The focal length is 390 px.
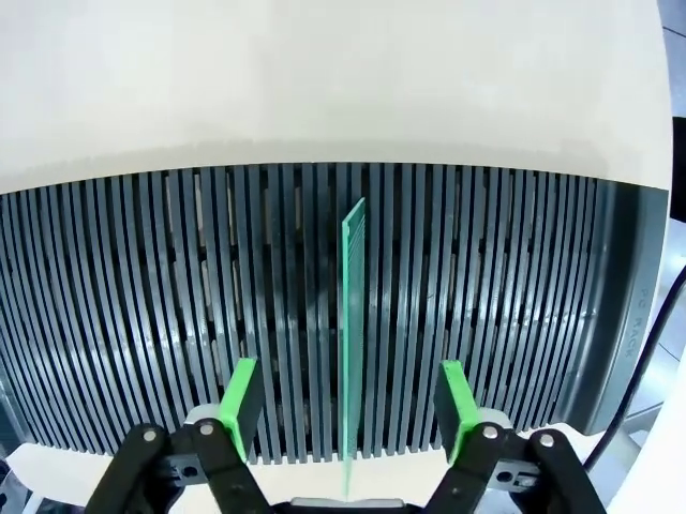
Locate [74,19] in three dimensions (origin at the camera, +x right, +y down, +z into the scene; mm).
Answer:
(-155, -143, 147)

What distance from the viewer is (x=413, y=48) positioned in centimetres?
18.0

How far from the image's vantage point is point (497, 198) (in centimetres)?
18.9

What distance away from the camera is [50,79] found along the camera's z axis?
15.5 cm

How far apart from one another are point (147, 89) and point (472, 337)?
227mm

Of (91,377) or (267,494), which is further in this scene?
(267,494)

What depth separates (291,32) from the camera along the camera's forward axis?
17.0cm

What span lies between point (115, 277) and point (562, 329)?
0.867ft

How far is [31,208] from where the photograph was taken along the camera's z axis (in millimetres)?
157

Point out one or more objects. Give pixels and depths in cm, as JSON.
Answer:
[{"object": "black ribbed rack", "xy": [162, 301], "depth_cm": 18.3}]

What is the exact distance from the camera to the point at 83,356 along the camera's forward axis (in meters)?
0.183

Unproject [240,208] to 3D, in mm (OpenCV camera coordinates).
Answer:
(-48, -28, 173)

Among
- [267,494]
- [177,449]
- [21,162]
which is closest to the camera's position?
[177,449]

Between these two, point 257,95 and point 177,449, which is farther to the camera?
point 257,95

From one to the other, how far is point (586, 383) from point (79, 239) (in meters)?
0.326

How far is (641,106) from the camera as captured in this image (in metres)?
0.204

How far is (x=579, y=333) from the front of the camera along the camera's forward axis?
0.219 metres

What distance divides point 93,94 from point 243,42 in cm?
8.8
